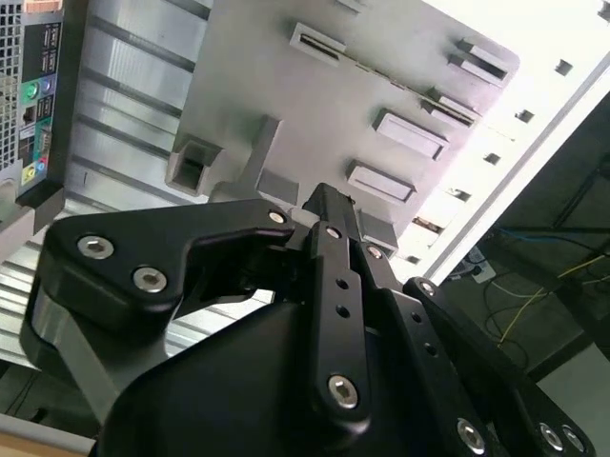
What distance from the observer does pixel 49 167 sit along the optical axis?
0.316m

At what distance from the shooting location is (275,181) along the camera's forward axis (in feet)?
1.032

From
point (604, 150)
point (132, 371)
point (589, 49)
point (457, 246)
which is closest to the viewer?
point (132, 371)

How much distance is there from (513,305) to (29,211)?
1.608 metres

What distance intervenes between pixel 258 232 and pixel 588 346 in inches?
76.03

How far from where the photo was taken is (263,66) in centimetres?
28.0

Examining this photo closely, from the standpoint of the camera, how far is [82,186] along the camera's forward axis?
0.346 m

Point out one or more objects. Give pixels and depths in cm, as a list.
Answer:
- plate [286, 95]: 29.0 cm

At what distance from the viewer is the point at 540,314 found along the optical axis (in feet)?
4.923

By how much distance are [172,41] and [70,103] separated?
0.093 m

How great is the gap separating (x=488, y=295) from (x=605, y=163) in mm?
600

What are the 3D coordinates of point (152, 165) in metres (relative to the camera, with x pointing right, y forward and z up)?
(-0.134, 0.333, 0.054)

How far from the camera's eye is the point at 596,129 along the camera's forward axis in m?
1.062

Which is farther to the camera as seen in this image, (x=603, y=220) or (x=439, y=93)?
(x=603, y=220)

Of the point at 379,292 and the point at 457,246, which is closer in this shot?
the point at 379,292

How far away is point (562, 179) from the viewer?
44.91 inches

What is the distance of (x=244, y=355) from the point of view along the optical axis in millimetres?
72

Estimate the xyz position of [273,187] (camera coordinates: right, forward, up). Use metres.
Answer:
(-0.025, 0.305, 0.031)
